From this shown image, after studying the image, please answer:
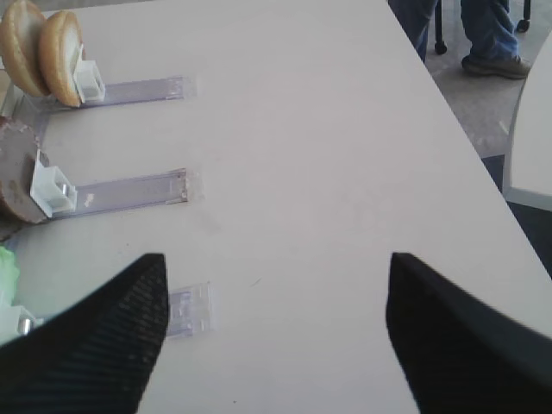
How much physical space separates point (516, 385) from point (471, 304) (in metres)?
0.029

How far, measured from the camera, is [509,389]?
0.063 meters

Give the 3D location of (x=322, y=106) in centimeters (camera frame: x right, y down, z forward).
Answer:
(4.9, -9.8, 47.5)

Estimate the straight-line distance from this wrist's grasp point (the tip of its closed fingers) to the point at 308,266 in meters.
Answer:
0.235

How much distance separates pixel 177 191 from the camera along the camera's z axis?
1.321 feet

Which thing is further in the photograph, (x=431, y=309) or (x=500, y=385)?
(x=431, y=309)

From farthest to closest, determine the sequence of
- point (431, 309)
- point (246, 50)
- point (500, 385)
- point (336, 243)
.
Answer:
point (246, 50) → point (336, 243) → point (431, 309) → point (500, 385)

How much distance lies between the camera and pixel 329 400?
291 millimetres

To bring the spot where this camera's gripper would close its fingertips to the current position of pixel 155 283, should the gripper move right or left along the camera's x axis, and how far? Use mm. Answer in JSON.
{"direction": "left", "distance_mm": 32}

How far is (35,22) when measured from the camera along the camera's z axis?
422 mm

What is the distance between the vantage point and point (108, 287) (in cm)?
9.6

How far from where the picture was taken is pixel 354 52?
53.7 centimetres

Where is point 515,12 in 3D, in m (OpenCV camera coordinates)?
(1.176, -0.900, 2.106)

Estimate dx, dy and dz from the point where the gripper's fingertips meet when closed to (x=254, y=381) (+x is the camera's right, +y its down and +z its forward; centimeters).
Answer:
(-1.6, 10.8, 17.7)

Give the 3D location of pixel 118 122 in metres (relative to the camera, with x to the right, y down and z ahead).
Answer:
(-0.174, -0.077, 0.461)

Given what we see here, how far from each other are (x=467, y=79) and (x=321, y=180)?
165.3 centimetres

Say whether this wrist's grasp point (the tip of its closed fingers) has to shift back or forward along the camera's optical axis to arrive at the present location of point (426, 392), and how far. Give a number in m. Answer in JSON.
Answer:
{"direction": "back", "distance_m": 0.025}

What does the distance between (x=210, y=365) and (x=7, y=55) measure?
1.102ft

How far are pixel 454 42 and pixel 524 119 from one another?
1.637 m

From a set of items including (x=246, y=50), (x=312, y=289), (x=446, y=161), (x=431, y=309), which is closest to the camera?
(x=431, y=309)

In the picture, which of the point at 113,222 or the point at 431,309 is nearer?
the point at 431,309

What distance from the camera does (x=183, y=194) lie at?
1.316 feet

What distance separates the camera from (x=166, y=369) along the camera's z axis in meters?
0.305

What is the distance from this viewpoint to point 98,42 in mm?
555

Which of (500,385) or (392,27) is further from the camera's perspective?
(392,27)

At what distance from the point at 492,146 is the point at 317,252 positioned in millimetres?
1434

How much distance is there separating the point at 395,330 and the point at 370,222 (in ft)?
0.886
